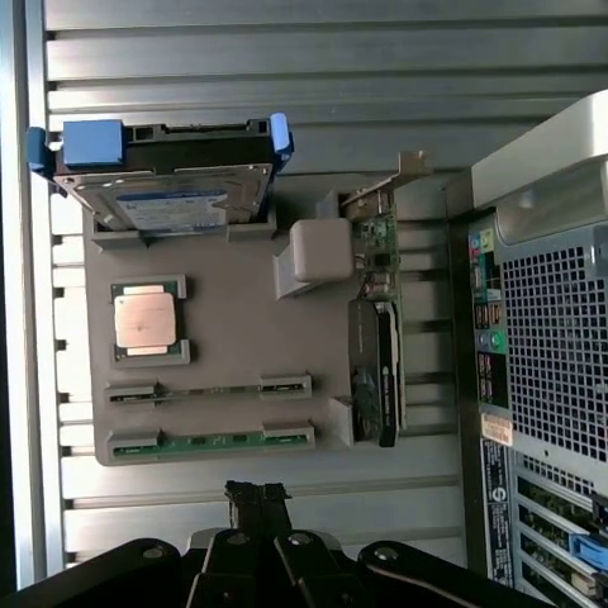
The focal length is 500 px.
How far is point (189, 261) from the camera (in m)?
0.372
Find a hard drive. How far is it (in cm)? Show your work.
Pixel: (156, 180)
Edges: (50, 180), (276, 172)
Span in the image = sqrt((276 - 50)^2 + (180 - 172)^2) = 226 px
Actual span ≈ 10.6 cm
Distance from the camera = focal length * actual span / span in the image = 500 * 10.6 / 226 = 23.5 cm
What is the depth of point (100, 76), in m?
0.385
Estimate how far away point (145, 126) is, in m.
0.227
